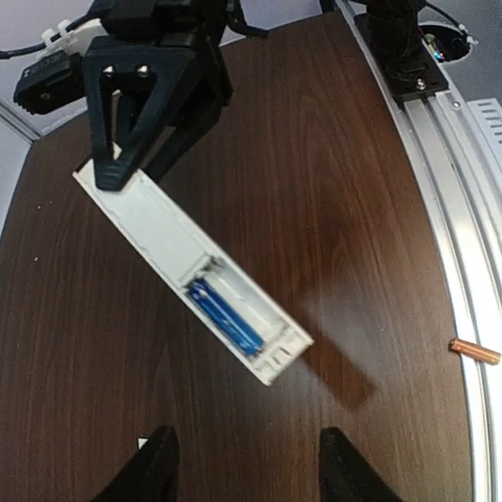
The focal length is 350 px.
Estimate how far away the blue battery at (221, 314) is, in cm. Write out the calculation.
Actual size ≈ 4.4 cm
Edge pixels: (191, 283), (258, 352)
Apparent size = √((258 − 191)² + (352 − 283)²) = 96 px
Distance from the camera = focal length × actual size ÷ apparent size = 350 × 4.4 ÷ 96 = 16.0 cm
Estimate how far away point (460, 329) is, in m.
0.245
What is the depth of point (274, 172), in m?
0.374
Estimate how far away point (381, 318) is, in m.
0.276
